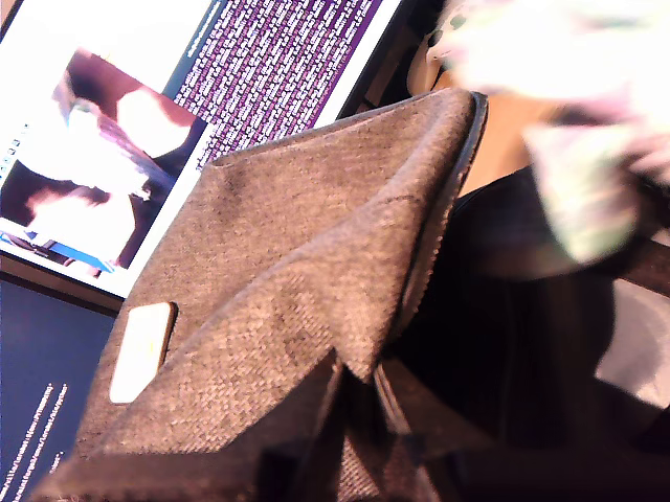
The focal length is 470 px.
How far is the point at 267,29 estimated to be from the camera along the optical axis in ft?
1.631

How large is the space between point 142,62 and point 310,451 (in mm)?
479

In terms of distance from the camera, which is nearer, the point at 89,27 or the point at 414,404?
the point at 414,404

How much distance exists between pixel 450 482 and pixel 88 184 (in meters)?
0.500

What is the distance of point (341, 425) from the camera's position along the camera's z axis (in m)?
0.114

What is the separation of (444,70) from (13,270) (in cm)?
55.7

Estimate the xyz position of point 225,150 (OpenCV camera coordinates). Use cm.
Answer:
(-12.6, -11.5, 51.2)

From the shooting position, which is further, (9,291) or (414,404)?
(9,291)

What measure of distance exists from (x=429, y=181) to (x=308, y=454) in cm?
8.5

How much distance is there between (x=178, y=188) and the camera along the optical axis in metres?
0.505

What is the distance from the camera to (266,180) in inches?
9.06

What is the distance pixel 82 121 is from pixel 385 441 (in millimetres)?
467

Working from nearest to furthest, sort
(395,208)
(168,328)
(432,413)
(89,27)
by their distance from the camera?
(432,413) < (395,208) < (168,328) < (89,27)

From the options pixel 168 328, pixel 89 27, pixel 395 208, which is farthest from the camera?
pixel 89 27

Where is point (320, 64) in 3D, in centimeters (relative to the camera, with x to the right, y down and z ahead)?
(-2.4, -21.3, 52.6)

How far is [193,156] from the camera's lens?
19.76 inches

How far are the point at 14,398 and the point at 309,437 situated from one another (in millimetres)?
476

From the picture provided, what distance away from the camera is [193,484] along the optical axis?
0.175 ft

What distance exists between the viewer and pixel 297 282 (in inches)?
5.11

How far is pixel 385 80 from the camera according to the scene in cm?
68.2

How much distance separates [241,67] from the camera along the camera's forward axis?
0.496m

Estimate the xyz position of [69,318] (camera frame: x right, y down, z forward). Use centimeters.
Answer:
(-27.9, 6.3, 48.7)
